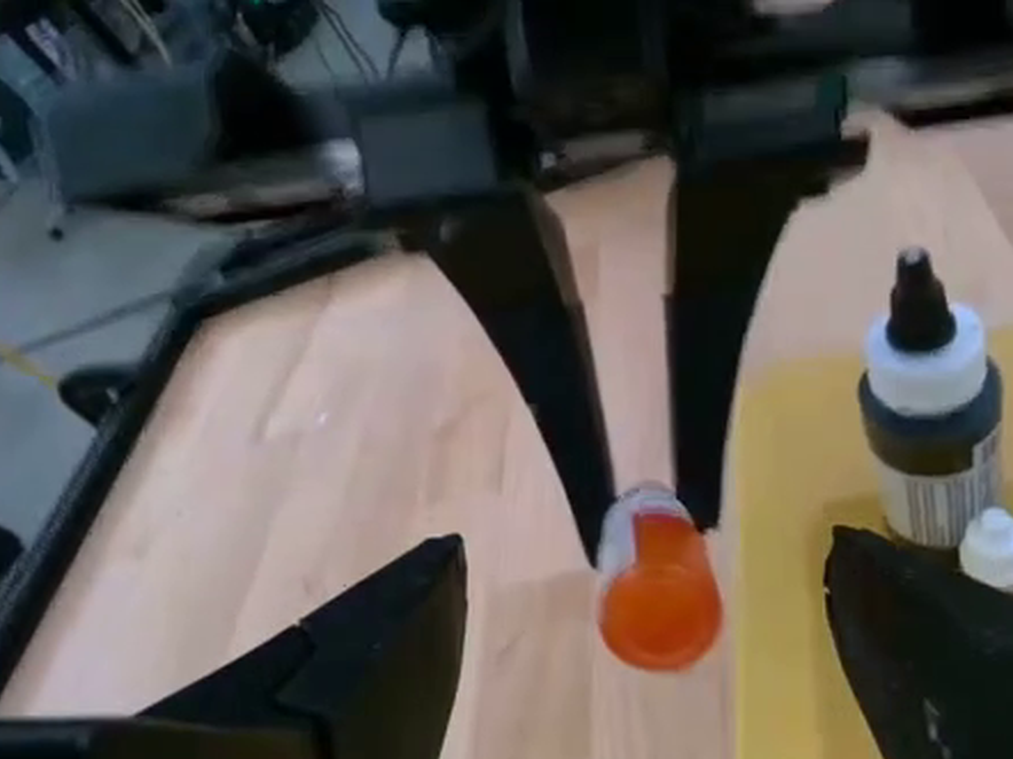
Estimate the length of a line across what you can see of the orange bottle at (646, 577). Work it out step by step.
Physical span ≈ 1.8 cm
Edges: (599, 577), (713, 577)
Span in the image = 713 − 599 = 114 px
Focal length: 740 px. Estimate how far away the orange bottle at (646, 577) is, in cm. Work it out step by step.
Depth = focal length × physical span ÷ span in the image = 740 × 1.8 ÷ 114 = 11.7 cm
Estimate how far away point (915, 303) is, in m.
0.163
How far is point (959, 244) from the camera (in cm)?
32.0
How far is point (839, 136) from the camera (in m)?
0.116
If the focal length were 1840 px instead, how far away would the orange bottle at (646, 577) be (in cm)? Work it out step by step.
Depth = focal length × physical span ÷ span in the image = 1840 × 1.8 ÷ 114 = 29.1 cm
